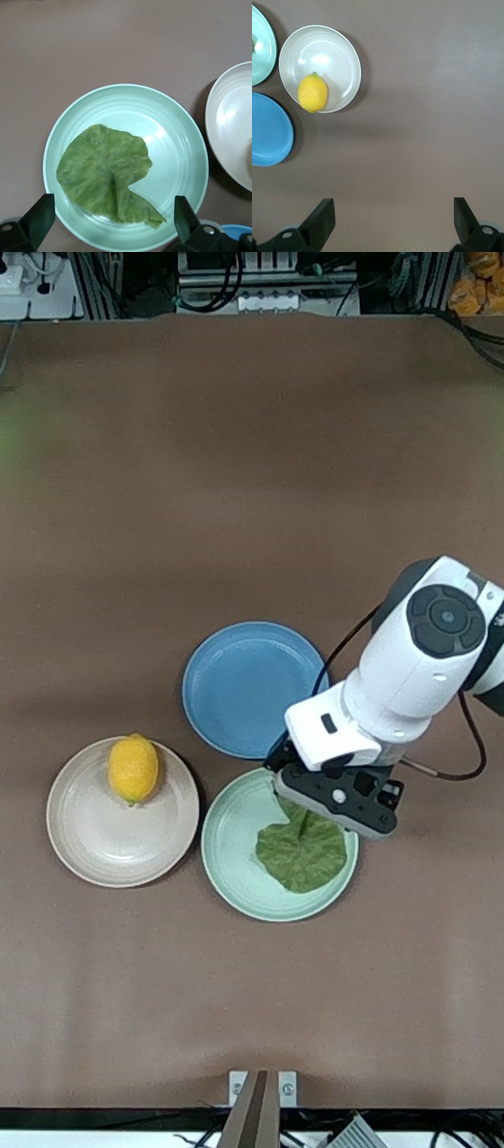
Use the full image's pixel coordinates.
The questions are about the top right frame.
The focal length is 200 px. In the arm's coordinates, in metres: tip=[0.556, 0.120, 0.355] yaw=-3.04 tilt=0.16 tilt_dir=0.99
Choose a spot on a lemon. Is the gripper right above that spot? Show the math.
Lemon: pixel (312, 92)
Spot straight below the gripper: (416, 117)
Error right in the picture ≈ -0.223 m
Error up in the picture ≈ 0.067 m
Picture right, in the arm's axes = (cos(yaw), sin(yaw)) = (cos(-3.04), sin(-3.04)) = (-0.995, -0.101)
Picture up, in the arm's axes = (-sin(yaw), cos(yaw)) = (0.101, -0.995)
Move = error right * picture right + error up * picture up = -0.223 * (-0.995, -0.101) + 0.067 * (0.101, -0.995) = (0.229, -0.044) m
Goal = tip + move = (0.556, 0.120) + (0.229, -0.044) = (0.785, 0.076) m
Length of the move = sqrt(0.229^2 + (-0.044)^2) = 0.233 m
Lined up (within 0.02 m)? 0.233 >= 0.02, so no
